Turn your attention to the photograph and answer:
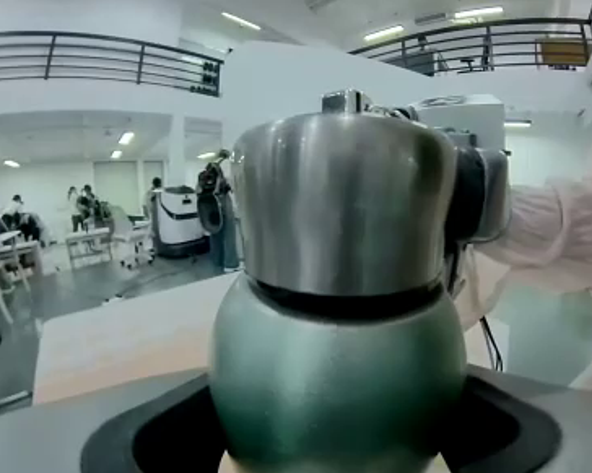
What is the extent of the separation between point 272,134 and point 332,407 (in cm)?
12.9

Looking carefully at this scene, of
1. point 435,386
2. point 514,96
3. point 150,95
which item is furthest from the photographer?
point 150,95

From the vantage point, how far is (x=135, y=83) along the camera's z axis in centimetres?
342.2

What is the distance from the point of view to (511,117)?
3.070 m

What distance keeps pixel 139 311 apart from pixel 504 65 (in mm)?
5024

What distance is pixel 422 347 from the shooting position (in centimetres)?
9.6

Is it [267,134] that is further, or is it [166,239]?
[166,239]

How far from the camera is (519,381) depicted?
3.54 inches

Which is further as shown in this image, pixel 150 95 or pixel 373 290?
pixel 150 95

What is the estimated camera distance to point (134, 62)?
3374mm

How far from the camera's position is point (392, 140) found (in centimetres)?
10.1

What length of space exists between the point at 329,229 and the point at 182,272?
131.11 inches

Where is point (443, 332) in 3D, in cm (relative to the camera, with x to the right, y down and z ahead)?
(6.9, 4.6, 9.8)

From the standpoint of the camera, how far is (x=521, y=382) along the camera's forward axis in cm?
8.9

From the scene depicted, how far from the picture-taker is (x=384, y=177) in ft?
0.332

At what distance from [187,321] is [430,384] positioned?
1.506 ft

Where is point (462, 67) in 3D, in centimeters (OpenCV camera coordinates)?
(264.4, -287.6, 304.8)
